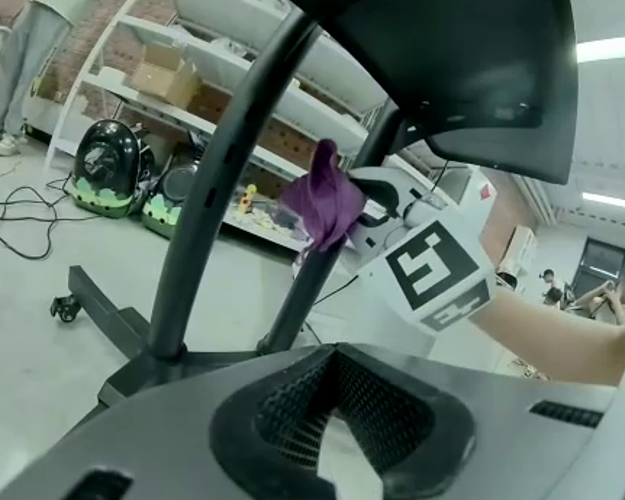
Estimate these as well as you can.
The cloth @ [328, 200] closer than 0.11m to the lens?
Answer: No.
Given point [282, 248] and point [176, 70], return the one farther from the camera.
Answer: Point [282, 248].
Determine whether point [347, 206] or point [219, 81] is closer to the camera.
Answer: Point [347, 206].
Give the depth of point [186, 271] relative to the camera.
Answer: 0.241m.
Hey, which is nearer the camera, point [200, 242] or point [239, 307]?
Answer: Point [200, 242].
